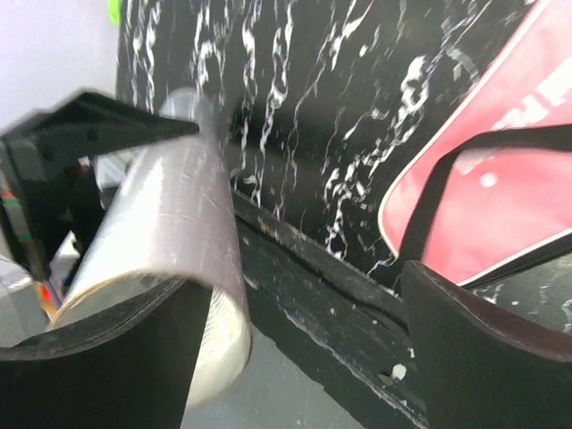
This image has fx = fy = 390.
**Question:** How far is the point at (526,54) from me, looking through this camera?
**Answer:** ~24.6cm

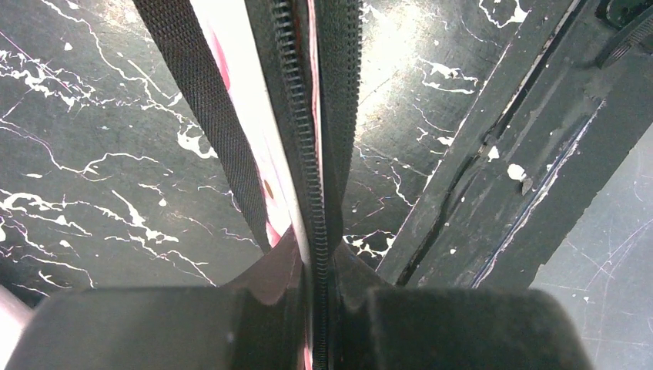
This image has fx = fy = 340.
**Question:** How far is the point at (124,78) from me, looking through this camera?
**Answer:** ~23.8cm

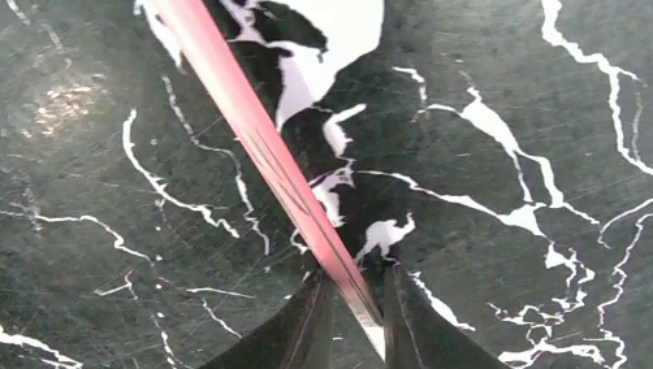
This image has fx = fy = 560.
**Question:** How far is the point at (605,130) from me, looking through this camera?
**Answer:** ~11.8cm

